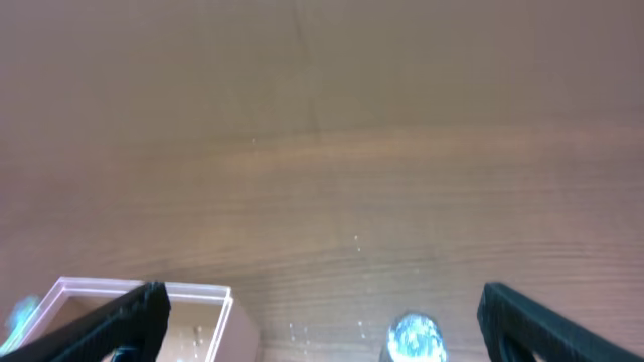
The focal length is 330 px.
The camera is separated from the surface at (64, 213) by 0.57 m.
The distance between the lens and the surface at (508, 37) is 0.45 m.
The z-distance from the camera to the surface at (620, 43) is 0.45 m.
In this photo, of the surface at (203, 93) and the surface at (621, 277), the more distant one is the surface at (203, 93).
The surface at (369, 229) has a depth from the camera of 0.44 m.
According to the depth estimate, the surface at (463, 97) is 0.52 m from the camera.
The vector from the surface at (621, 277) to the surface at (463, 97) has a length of 0.31 m.
